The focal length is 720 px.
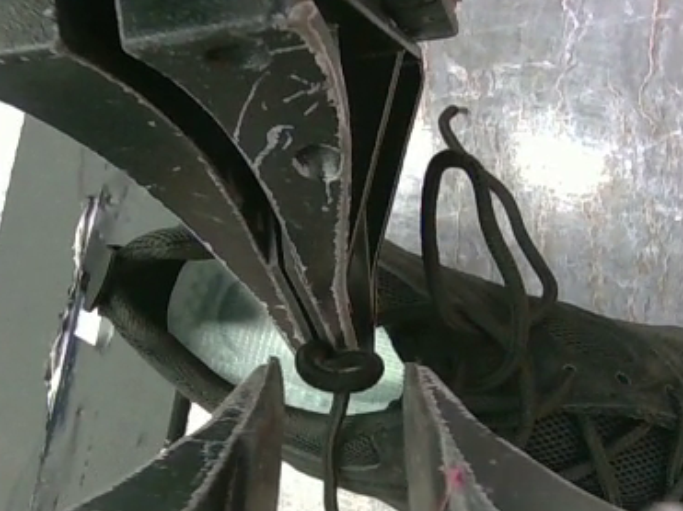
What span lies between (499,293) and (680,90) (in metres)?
0.134

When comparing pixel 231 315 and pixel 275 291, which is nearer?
pixel 275 291

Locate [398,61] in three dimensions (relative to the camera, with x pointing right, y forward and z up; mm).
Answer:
(12, 151, 40)

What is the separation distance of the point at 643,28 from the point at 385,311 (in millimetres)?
174

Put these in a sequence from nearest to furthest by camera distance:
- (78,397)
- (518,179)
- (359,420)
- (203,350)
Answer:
(359,420), (203,350), (518,179), (78,397)

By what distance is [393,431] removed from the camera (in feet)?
0.622

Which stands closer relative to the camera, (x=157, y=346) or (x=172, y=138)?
(x=172, y=138)

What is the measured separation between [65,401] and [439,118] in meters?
0.214

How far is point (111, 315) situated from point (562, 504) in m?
0.158

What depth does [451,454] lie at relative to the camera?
0.321ft

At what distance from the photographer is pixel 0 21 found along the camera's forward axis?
88 millimetres

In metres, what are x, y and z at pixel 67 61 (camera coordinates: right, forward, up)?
(-0.034, 0.090, 0.024)

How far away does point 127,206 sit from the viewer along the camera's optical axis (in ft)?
1.112

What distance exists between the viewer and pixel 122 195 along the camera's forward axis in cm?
34.0

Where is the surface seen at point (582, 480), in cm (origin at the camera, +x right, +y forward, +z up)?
(6.4, 18.8, -6.0)

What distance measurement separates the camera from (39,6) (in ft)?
0.283

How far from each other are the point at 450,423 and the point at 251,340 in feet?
0.518

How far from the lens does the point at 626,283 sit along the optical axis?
27.6cm

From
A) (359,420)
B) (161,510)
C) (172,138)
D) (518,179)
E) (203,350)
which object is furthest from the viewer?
(518,179)

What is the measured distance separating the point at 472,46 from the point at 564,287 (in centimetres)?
10.8

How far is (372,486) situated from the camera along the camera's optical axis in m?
0.210

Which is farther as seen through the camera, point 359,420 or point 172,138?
point 359,420

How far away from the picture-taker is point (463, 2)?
0.310 m
